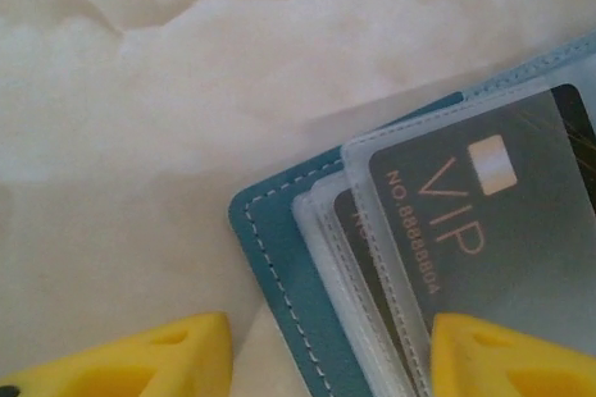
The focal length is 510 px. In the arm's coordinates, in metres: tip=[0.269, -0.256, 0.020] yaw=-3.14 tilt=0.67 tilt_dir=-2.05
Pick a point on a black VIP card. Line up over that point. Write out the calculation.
Black VIP card: pixel (501, 233)
Where the gripper would land: (329, 337)
Gap right in the picture: about 0.035 m
Gap up in the picture: about 0.020 m
Picture right, in the arm's axes = (cos(yaw), sin(yaw)) = (cos(-3.14), sin(-3.14)) = (-1.000, -0.002)
Picture up, in the arm's axes = (-sin(yaw), cos(yaw)) = (0.002, -1.000)
Move = gap right * picture right + gap up * picture up = 0.035 * (-1.000, -0.002) + 0.020 * (0.002, -1.000) = (-0.035, -0.020) m
New position = tip + move = (0.269, -0.256) + (-0.035, -0.020) = (0.234, -0.276) m
Distance to move = sqrt((-0.035)^2 + (-0.020)^2) = 0.040 m
Already lined up (within 0.02 m)? 0.040 >= 0.02, so no
